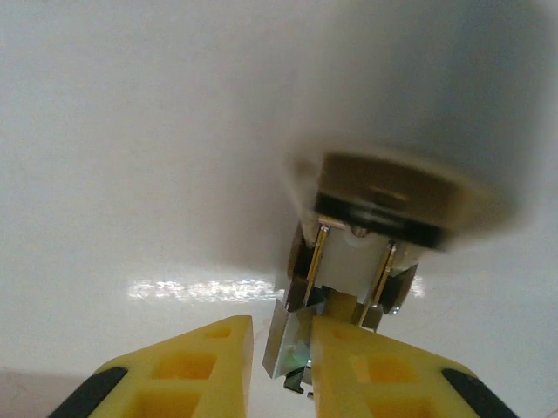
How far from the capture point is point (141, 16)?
0.085 meters

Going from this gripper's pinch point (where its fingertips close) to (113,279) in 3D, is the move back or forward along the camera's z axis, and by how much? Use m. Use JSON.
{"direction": "forward", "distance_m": 0.019}

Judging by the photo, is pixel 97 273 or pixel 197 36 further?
pixel 97 273

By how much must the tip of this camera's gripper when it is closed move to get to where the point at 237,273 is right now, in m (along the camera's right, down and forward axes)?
(-0.014, -0.013, 0.015)

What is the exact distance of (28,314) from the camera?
12.2 centimetres

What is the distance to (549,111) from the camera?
0.279 feet

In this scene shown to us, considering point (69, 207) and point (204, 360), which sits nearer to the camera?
point (204, 360)

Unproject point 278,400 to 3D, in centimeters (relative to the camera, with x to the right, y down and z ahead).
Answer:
(0.0, 7.1, 12.7)

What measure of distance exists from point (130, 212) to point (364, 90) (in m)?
0.076

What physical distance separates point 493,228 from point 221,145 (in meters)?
0.081

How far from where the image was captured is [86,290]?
0.116 m

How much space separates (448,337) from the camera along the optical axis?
11.1 cm

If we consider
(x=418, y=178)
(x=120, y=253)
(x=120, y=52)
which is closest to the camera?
(x=418, y=178)

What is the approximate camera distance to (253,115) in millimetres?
91

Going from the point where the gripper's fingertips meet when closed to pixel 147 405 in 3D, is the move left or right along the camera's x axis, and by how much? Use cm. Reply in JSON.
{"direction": "left", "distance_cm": 2.4}

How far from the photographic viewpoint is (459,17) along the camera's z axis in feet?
0.256

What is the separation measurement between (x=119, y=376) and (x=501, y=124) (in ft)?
0.331

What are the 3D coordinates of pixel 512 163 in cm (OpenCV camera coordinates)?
(6.1, -1.2, 8.8)

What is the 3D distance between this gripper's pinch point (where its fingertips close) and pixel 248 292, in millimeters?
21

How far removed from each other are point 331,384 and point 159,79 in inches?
3.25

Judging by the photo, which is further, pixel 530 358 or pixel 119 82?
pixel 530 358

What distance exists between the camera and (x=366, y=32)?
82 mm

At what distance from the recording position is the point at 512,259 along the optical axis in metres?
0.100

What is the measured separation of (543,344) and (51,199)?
162 mm

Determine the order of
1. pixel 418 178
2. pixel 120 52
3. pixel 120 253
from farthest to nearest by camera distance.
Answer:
pixel 120 253, pixel 120 52, pixel 418 178

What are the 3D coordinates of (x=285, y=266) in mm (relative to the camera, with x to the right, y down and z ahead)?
(3, 18, 107)
